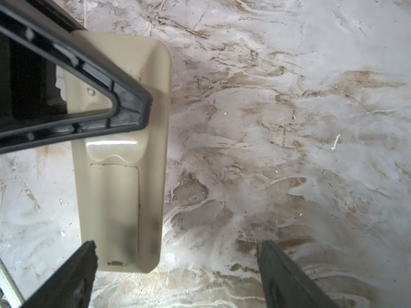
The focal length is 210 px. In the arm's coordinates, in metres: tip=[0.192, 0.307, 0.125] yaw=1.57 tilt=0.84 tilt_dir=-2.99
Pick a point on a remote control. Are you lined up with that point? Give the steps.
Remote control: at (121, 176)
Going straight down, the gripper lands at: (195, 233)
Gap right in the image ≈ -0.026 m
Gap up in the image ≈ 0.032 m
Image right, in the arm's axes = (cos(yaw), sin(yaw)) = (cos(1.57), sin(1.57)) = (0.001, 1.000)
Image up, in the arm's axes = (-sin(yaw), cos(yaw)) = (-1.000, 0.001)
Move = gap right × image right + gap up × image up = -0.026 × (0.001, 1.000) + 0.032 × (-1.000, 0.001) = (-0.032, -0.026) m
Target = tip + move = (0.192, 0.307) + (-0.032, -0.026) = (0.160, 0.281) m
Distance to move = √((-0.032)² + (-0.026)²) = 0.041 m
Lined up (within 0.02 m)? 0.041 ≥ 0.02, so no
